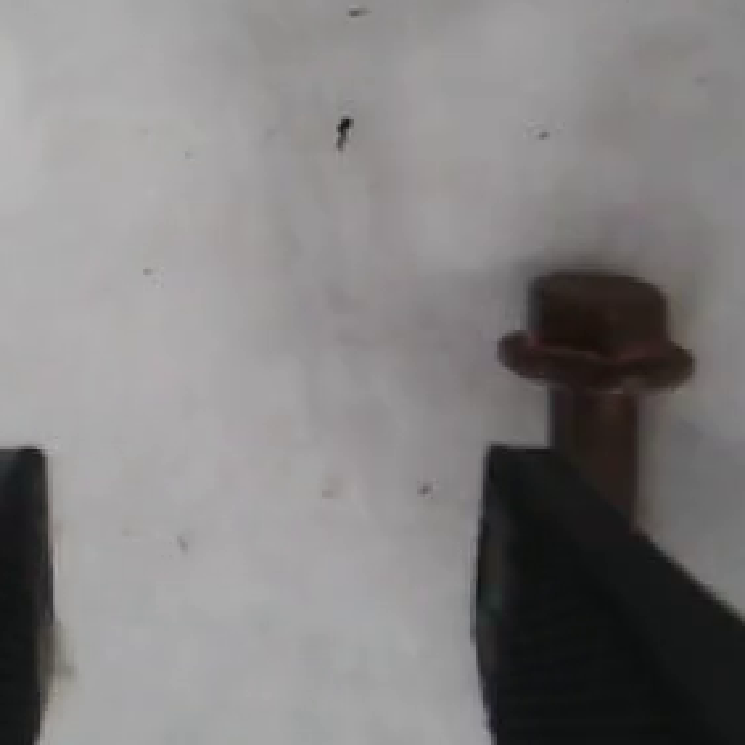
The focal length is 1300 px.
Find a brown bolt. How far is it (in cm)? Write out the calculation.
Location: (598, 339)
Opposite edges: (500, 344), (637, 400)
Span in pixels = √((637 - 500)² + (400 - 344)²) = 148 px
Real span ≈ 1.7 cm
Distance from the camera = focal length · real span / span in pixels = 1300 · 1.7 / 148 = 14.9 cm
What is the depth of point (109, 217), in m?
0.187
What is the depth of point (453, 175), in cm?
16.5
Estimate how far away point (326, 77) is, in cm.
17.2
